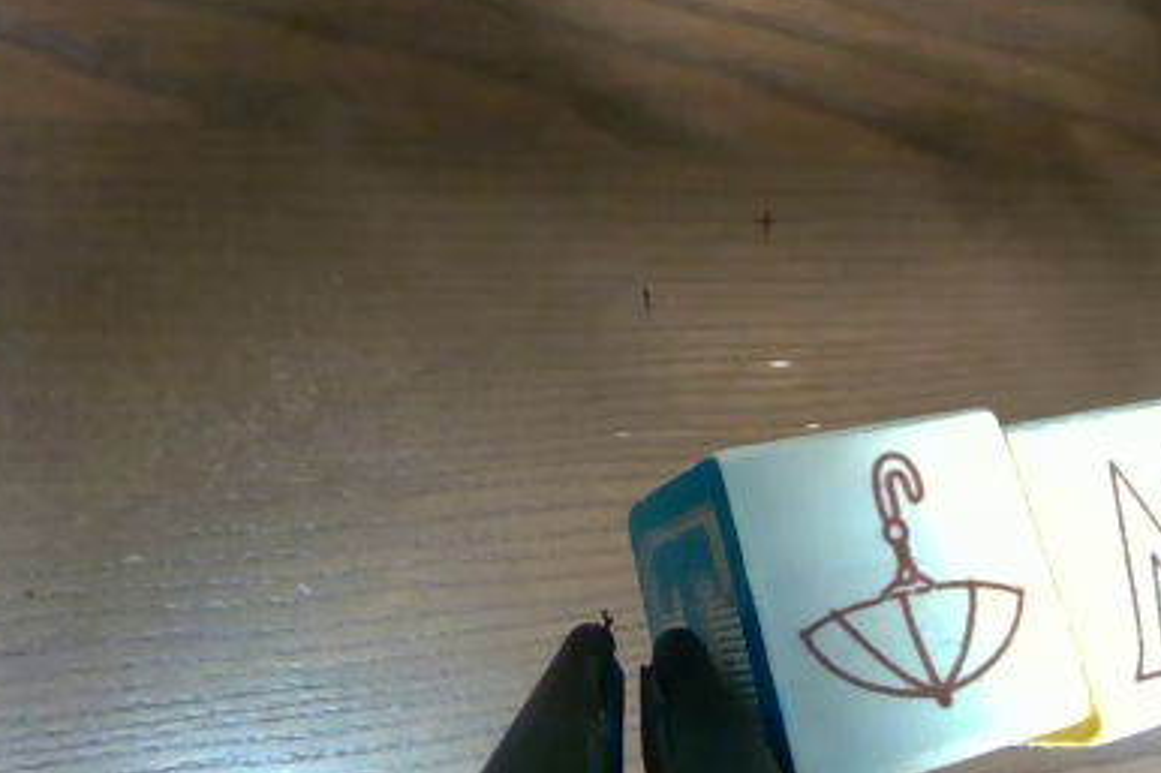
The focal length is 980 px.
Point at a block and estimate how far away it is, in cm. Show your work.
Pixel: (834, 545)
Opposite edges: (713, 648), (1037, 545)
Apparent size = sqrt((1037 - 713)^2 + (648 - 545)^2) = 340 px
Real size: about 3.3 cm
Distance = focal length * real size / apparent size = 980 * 3.3 / 340 = 9.5 cm
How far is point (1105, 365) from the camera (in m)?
0.285
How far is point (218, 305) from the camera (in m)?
0.191
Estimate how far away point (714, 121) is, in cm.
24.0
